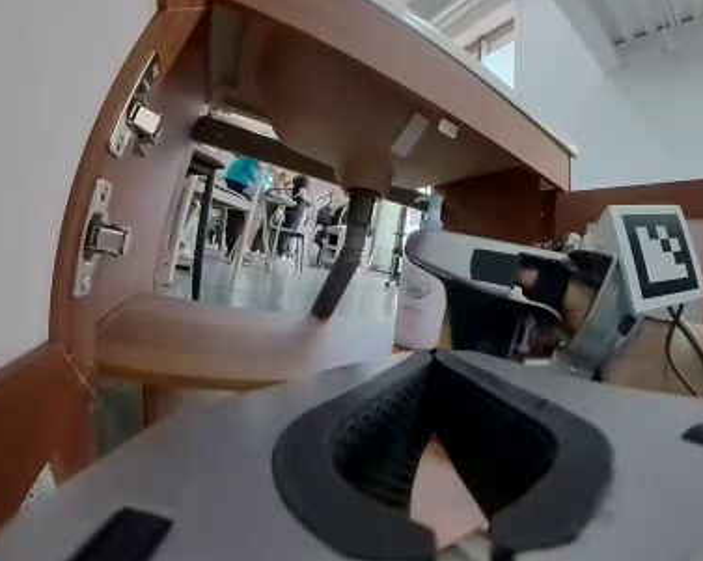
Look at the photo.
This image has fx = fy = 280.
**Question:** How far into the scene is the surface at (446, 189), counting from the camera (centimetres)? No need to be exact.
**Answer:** 63 centimetres

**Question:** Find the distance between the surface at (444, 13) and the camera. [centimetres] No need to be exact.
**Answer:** 317 centimetres

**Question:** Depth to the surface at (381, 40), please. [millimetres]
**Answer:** 189 millimetres

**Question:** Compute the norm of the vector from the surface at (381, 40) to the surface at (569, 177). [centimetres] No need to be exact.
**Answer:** 37 centimetres

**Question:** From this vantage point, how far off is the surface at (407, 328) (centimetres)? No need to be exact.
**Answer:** 34 centimetres

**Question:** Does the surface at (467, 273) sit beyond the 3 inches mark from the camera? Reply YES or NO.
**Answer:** YES

